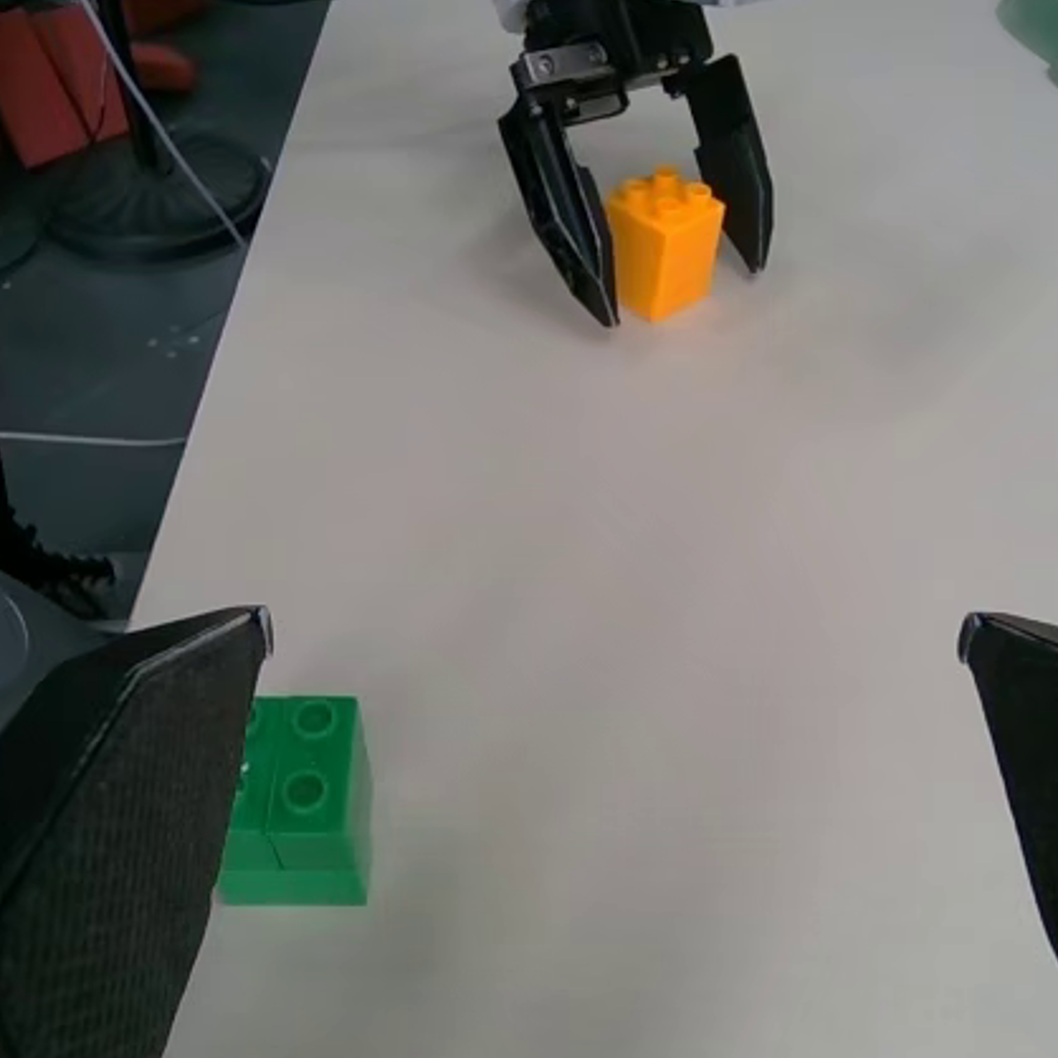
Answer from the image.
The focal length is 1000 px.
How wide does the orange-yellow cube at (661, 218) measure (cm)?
4

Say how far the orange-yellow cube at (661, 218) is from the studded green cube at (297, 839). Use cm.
25

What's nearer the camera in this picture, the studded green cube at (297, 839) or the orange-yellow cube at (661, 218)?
studded green cube

